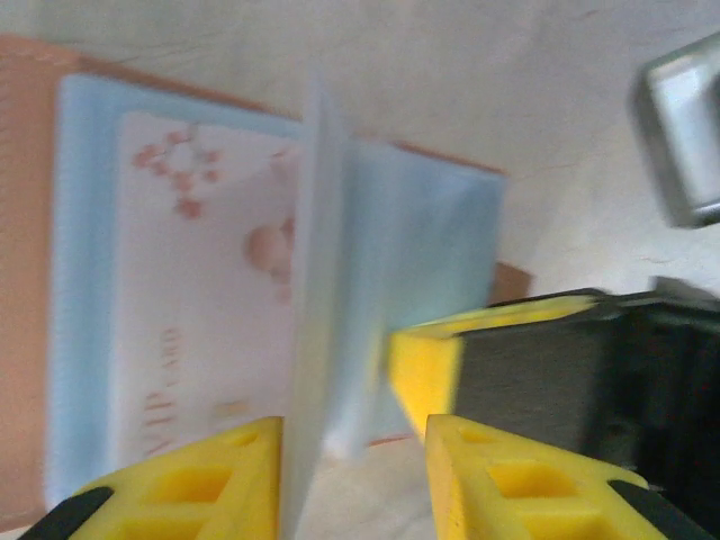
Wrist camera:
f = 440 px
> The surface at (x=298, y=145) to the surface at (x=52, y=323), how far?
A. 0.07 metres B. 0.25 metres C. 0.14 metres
A
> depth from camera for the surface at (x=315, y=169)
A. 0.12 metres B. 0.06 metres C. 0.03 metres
A
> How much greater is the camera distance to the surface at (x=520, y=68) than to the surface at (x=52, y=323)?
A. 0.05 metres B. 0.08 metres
B
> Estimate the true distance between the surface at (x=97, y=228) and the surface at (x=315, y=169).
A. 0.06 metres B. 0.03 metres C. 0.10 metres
A
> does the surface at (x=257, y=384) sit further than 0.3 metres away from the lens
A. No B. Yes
A
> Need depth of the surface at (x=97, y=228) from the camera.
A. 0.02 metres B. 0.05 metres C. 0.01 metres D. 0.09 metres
D
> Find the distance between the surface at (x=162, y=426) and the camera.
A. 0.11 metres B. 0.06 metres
A
